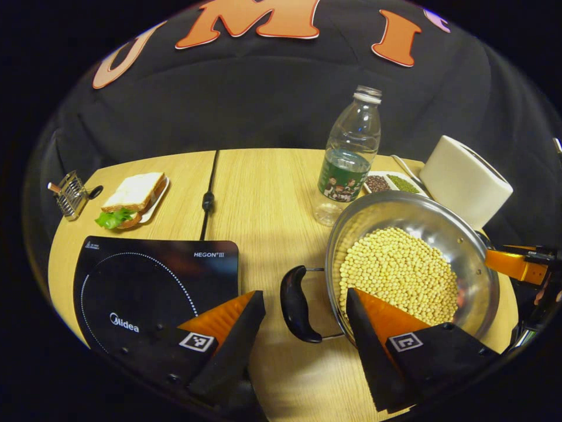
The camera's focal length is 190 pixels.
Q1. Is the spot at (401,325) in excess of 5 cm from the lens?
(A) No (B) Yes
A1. B

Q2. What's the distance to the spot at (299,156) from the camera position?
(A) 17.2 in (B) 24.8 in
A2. A

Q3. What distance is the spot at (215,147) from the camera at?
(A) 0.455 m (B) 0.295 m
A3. A

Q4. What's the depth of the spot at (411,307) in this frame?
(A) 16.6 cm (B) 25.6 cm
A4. A

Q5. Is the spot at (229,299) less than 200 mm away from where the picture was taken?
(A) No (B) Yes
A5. B

